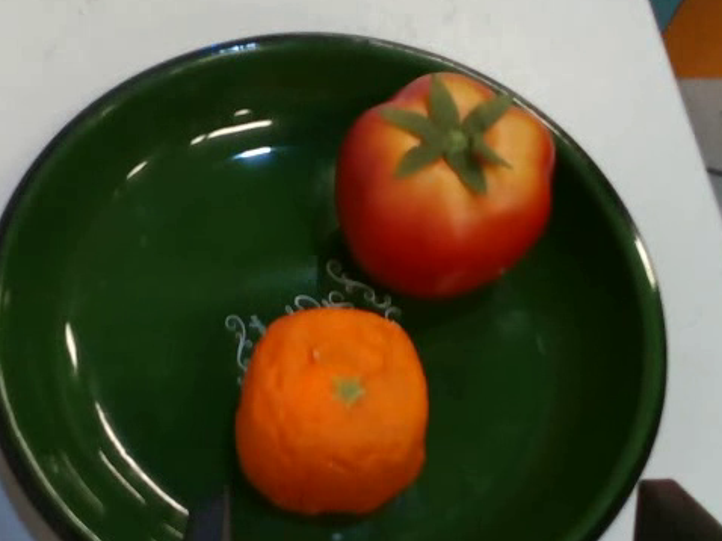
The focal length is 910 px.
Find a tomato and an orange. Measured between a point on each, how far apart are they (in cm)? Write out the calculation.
Tomato: at (444, 182), depth ~ 28.7 cm
Orange: at (334, 410), depth ~ 26.7 cm
Gap across the image ~ 7.9 cm
Depth gap = 28.7 - 26.7 = 2.0 cm
Straight-line distance = sqrt(gap across the image**2 + depth gap**2) = sqrt(7.9**2 + 2.0**2) = 8.1 cm
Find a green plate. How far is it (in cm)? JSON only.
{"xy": [124, 293], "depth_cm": 33.5}
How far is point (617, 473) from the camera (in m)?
0.279
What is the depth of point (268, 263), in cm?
34.3
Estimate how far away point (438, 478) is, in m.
0.308
